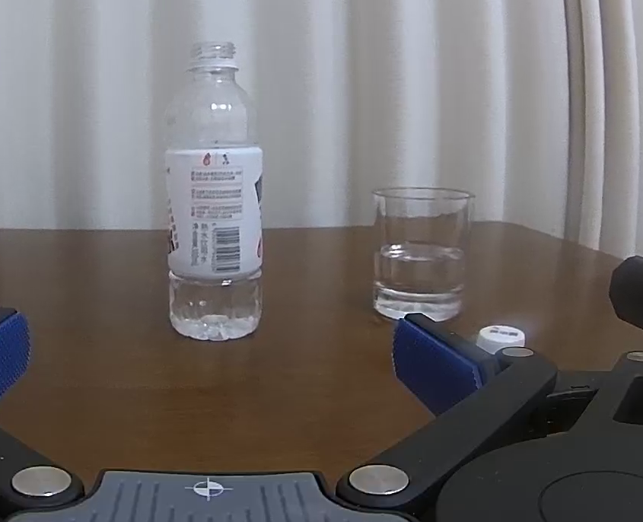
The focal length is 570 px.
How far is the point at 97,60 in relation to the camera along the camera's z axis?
0.60m

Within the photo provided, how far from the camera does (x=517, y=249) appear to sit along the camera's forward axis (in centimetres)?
60.3

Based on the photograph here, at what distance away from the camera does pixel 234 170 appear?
0.31 meters

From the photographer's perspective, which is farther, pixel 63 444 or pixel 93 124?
pixel 93 124

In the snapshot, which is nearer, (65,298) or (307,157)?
(65,298)

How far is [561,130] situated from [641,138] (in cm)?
15.1

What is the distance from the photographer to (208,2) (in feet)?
2.13

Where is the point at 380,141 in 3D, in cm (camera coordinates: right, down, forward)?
(8.2, -15.8, 75.6)

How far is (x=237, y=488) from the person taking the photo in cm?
6.5

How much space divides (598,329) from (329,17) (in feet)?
1.76

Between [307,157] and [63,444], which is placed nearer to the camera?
[63,444]

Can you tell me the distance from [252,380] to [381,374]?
7.0cm

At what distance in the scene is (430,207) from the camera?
0.38 metres

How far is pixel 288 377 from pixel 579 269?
1.147 feet

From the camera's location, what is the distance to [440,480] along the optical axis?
0.07 m

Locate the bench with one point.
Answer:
(73, 284)

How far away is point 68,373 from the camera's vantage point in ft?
0.91

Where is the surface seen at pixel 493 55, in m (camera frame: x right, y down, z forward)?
(0.260, -0.286, 0.766)
